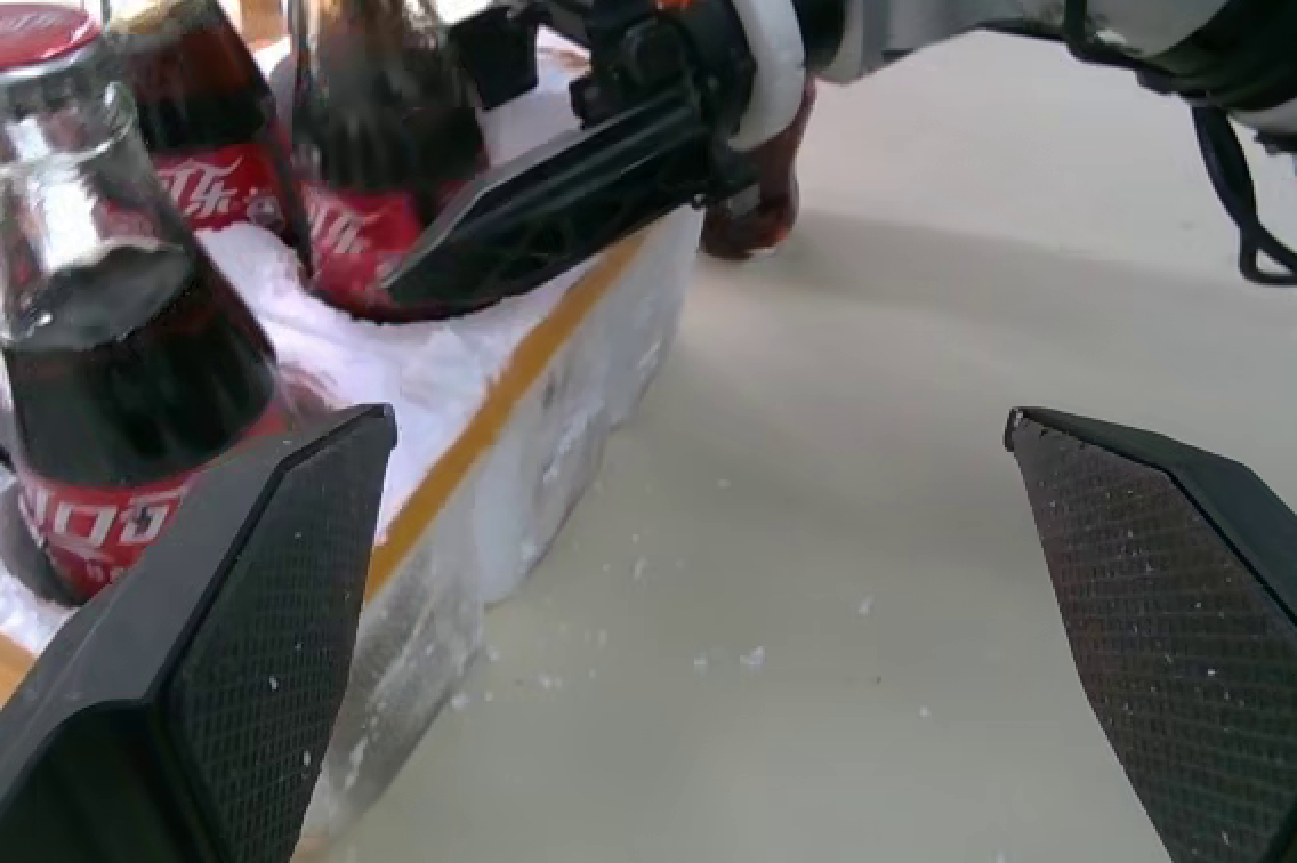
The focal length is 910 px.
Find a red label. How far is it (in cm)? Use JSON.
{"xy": [227, 186], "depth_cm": 24.8}
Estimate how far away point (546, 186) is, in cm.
20.1
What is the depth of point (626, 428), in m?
0.325
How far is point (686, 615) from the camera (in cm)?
26.8
